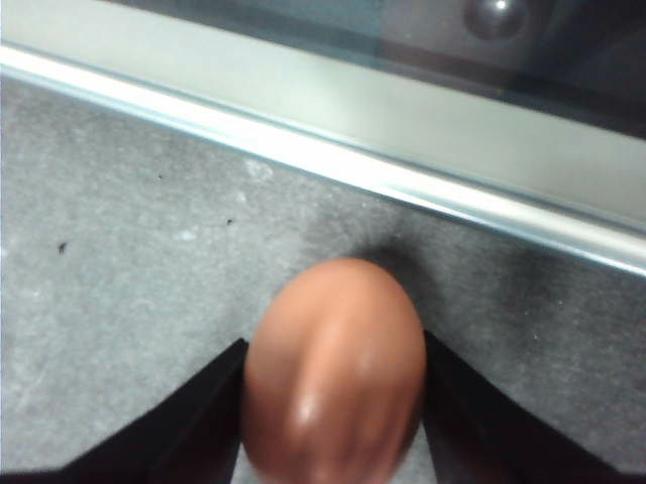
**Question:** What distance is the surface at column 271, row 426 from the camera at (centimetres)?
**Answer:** Approx. 8.6 cm.

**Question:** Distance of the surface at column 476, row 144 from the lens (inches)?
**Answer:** Approx. 3.7 in.

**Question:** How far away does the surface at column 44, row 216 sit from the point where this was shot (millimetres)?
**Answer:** Approx. 151 mm.

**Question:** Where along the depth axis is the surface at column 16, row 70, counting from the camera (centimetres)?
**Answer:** Approx. 13.4 cm.

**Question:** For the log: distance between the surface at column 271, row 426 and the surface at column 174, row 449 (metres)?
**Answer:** Approx. 0.020 m.

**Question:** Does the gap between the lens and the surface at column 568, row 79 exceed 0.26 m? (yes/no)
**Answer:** No.

